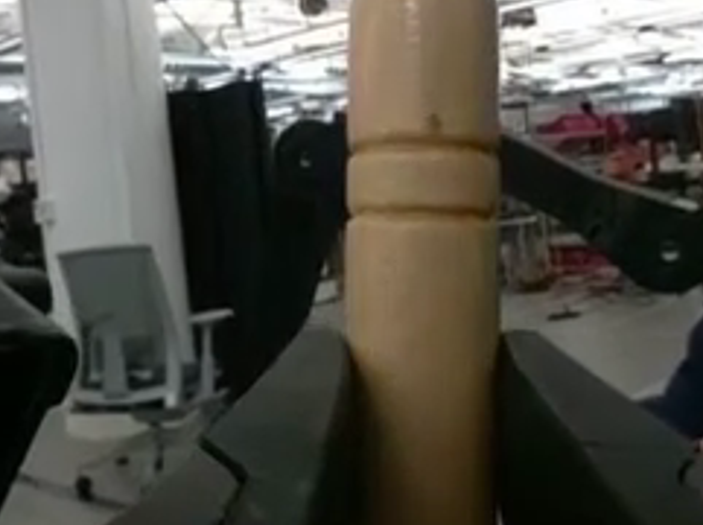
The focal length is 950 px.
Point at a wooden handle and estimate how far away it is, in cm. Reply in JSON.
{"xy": [421, 112], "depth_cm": 9.8}
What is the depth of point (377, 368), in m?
0.098
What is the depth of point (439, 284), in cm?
9.8
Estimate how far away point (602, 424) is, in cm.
7.9
